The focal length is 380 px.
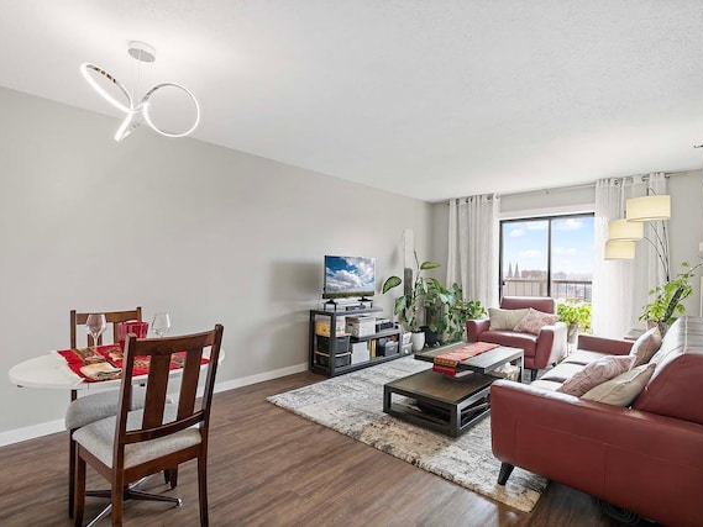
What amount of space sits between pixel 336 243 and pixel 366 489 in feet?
10.6

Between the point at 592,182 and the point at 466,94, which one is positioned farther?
the point at 592,182

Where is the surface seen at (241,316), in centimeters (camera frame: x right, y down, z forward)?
(-115, 55, 395)

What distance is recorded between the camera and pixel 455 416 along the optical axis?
2736mm

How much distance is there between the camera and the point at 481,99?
2.65 meters

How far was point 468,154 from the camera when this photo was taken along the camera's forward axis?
3950 mm

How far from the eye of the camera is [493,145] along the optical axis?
11.9 feet

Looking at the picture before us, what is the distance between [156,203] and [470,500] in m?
3.28

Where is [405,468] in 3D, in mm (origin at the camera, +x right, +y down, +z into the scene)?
(343, 1291, 2375)

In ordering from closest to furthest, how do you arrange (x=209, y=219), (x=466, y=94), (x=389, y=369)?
1. (x=466, y=94)
2. (x=209, y=219)
3. (x=389, y=369)

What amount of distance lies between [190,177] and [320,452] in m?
2.68

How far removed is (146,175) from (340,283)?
2.35 meters

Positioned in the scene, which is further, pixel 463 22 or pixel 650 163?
pixel 650 163

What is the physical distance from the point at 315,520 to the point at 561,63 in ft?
9.28

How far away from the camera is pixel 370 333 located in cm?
473

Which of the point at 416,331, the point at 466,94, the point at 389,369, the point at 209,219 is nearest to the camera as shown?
the point at 466,94

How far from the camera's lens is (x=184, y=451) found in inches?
67.9

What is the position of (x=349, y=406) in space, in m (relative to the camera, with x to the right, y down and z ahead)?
(-0.02, 1.28, 3.37)

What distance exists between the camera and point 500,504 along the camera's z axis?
6.59 feet

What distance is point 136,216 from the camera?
325cm

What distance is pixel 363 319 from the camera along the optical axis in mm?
4675

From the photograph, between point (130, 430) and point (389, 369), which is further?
point (389, 369)

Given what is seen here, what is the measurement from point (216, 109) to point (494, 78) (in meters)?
2.02
